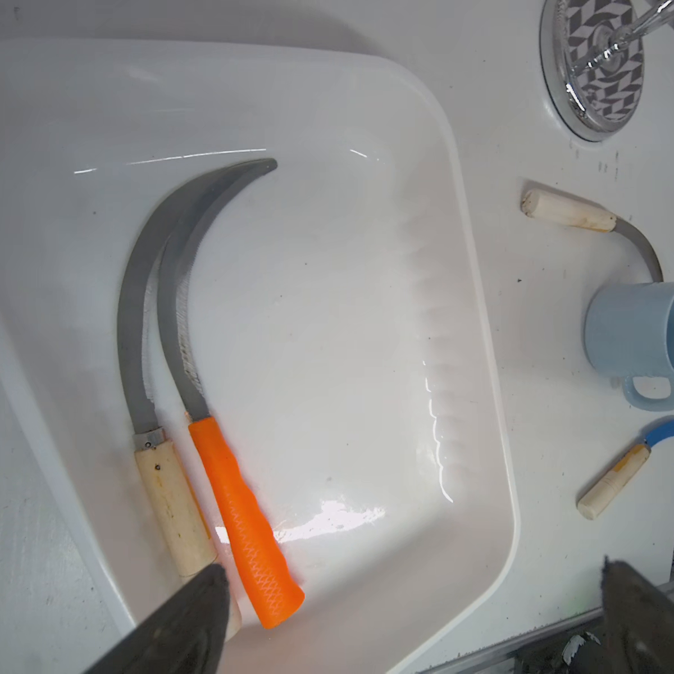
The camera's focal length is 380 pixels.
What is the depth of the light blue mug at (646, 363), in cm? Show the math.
Physical size ≈ 13.7 cm
Edges: (646, 282), (646, 410)
Apparent size = 410 - 282 = 128 px
Distance from the camera = focal length · physical size / apparent size = 380 · 13.7 / 128 = 40.7 cm
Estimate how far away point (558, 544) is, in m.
0.44
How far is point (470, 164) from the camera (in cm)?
34.2
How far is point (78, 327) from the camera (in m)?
0.22
